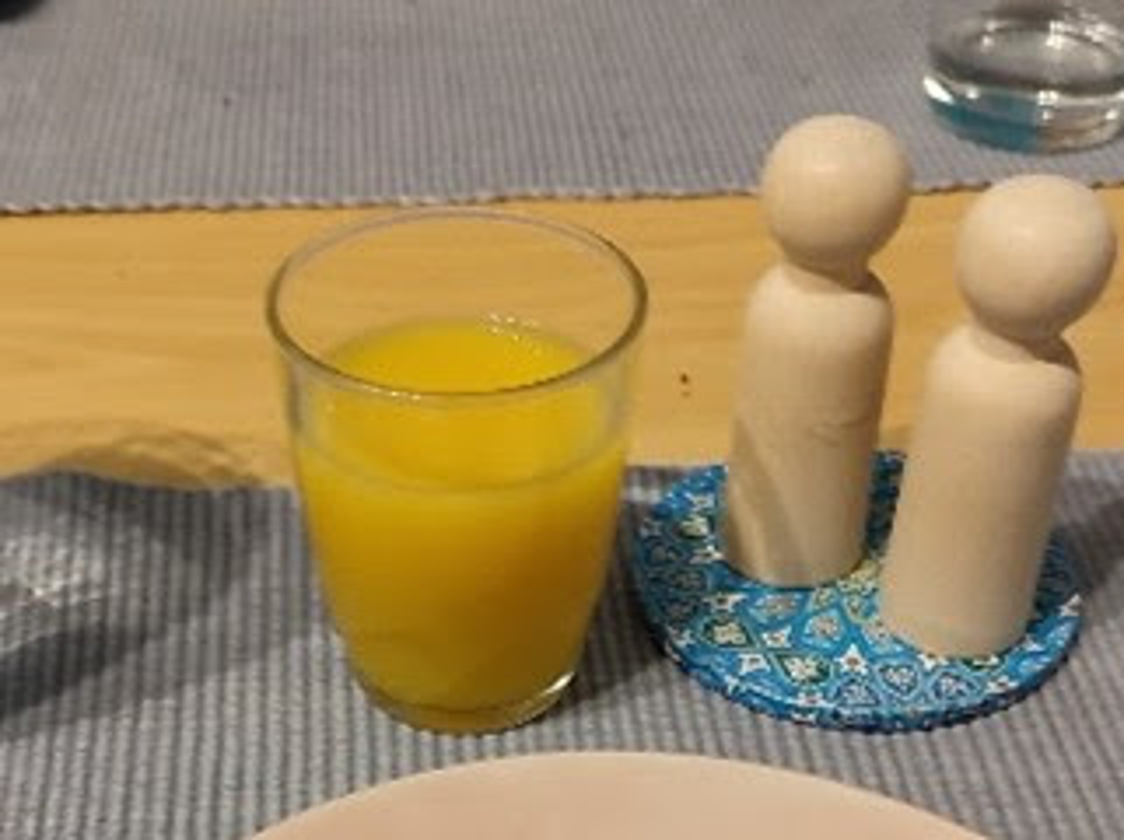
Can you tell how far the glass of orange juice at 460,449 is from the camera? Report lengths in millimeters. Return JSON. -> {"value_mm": 522}
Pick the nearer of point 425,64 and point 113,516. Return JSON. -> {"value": "point 113,516"}
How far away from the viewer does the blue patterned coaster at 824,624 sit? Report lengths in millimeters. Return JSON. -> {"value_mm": 576}
